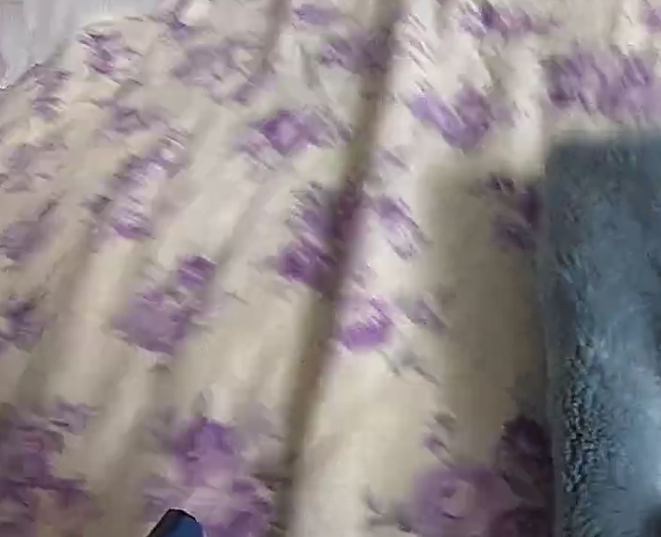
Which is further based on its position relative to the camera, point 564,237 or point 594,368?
point 564,237

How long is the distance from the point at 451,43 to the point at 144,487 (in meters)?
0.256

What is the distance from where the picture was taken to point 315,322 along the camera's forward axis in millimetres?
179

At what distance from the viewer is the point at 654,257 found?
0.410ft

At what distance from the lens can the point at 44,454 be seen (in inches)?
6.92

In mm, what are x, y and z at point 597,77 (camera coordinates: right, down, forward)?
(121, -95, 240)

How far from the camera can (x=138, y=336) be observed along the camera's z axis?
20.1 cm

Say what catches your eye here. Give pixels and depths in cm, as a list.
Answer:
- flowered bedsheet [218, 269]: 21.3 cm

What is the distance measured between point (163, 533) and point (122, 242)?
0.175m

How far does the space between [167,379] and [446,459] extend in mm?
97

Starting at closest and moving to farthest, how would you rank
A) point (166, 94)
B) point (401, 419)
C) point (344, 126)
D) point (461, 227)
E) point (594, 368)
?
1. point (594, 368)
2. point (401, 419)
3. point (461, 227)
4. point (344, 126)
5. point (166, 94)

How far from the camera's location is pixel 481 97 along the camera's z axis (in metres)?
0.249

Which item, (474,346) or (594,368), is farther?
(474,346)

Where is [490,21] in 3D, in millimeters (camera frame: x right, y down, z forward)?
(84, -144, 298)

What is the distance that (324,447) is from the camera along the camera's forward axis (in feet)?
0.456

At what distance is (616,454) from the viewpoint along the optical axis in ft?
0.330

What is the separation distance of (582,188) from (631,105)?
103mm

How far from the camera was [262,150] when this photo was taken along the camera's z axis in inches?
10.38
